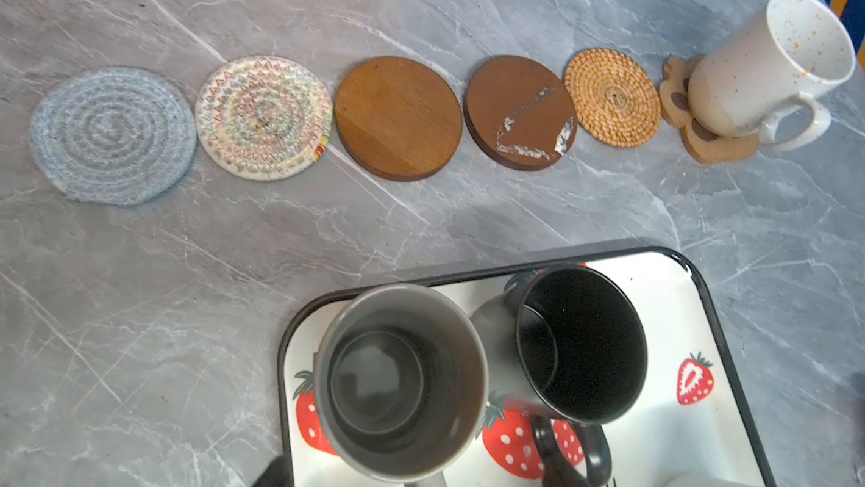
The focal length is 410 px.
Counting only the direction the gripper points, the tan rattan coaster at (607, 82) is ahead of the jaw tips by 38 cm.
Lining my fingers up with the tall grey handled mug at (400, 387) takes a sideways move of 1 cm left.
The sideways correction needed to align the end effector with the tan rattan coaster at (607, 82) is 20 cm right.
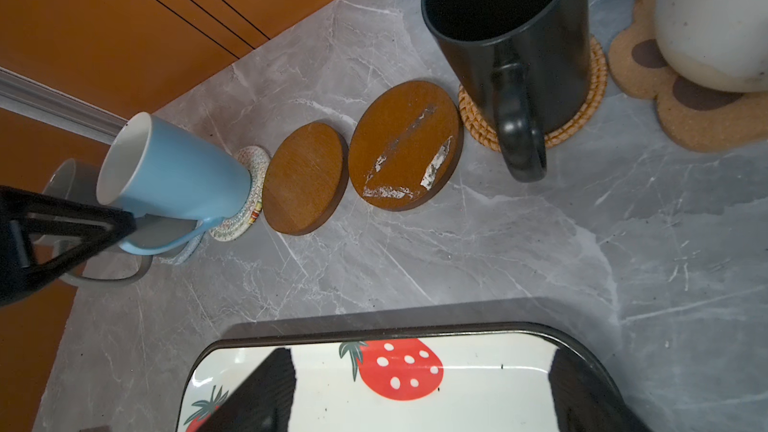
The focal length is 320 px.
Counting only the direction the gripper points, the scuffed brown disc at (407, 142) is ahead of the jaw tips by 19 cm.
